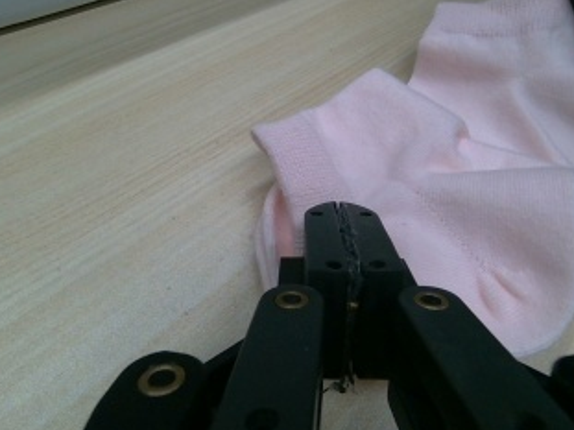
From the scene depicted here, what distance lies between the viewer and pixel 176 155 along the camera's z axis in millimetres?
143

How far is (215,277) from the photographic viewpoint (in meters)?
0.118

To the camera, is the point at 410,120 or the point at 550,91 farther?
the point at 550,91

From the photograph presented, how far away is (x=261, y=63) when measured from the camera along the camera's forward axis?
0.585 feet

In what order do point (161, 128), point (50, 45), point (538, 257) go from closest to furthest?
point (538, 257), point (161, 128), point (50, 45)

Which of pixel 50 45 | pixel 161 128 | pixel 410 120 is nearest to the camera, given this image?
pixel 410 120

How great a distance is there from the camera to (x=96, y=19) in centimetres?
18.4

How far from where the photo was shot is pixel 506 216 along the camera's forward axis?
100 mm

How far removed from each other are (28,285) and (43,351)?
2.0cm

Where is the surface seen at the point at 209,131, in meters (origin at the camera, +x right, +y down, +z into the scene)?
(-0.029, -0.031, 0.151)

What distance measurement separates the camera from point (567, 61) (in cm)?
15.9

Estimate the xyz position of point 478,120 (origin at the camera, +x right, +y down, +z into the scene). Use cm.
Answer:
(7.8, -3.8, 16.0)

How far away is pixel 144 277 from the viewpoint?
0.116 m

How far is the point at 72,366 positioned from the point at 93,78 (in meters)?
0.113

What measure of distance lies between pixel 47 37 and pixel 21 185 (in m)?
0.081

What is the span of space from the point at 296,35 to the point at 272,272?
0.132 metres

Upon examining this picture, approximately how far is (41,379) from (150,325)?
27 millimetres

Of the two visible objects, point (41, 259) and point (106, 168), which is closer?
point (41, 259)

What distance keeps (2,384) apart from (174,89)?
0.114 metres

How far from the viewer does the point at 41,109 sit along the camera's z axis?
149 millimetres

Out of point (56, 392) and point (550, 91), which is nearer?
point (56, 392)

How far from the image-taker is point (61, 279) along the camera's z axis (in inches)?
4.46

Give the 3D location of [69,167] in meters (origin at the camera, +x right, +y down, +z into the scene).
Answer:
(-0.072, -0.016, 0.136)
